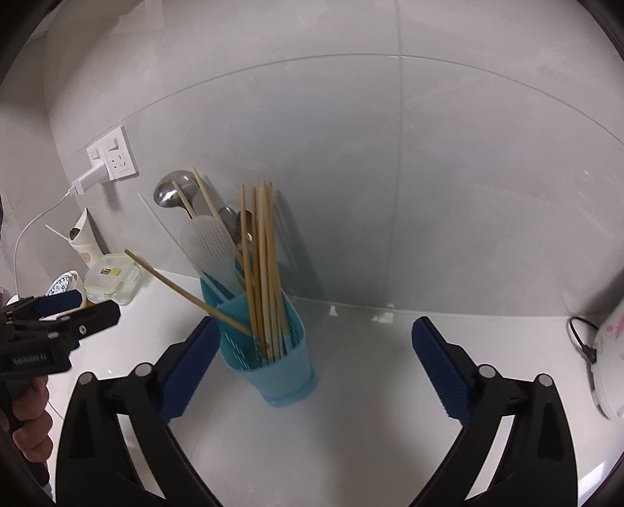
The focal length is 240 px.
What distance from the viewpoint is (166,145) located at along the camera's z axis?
0.262 meters

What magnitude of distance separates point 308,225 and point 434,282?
0.187 m

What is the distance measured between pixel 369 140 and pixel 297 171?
0.084 meters

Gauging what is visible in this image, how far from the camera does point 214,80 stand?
194mm

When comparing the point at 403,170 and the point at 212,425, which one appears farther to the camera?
the point at 212,425

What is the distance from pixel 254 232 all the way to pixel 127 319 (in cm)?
39.2

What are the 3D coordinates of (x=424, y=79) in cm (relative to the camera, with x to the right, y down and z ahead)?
(9.6, -15.1, 15.2)

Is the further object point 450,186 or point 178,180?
point 178,180

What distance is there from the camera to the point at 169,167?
0.286m

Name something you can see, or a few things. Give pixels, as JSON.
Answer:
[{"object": "white appliance", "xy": [610, 367]}]

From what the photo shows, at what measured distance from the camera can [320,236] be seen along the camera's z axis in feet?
0.987

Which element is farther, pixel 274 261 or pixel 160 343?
pixel 160 343

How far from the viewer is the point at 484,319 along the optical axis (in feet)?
1.028

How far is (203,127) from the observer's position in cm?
23.6

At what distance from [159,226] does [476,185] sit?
1.598ft

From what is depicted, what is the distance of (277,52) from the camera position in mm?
166

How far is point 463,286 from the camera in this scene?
29.0 centimetres

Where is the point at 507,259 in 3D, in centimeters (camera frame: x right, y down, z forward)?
(25.5, 0.8, 23.9)
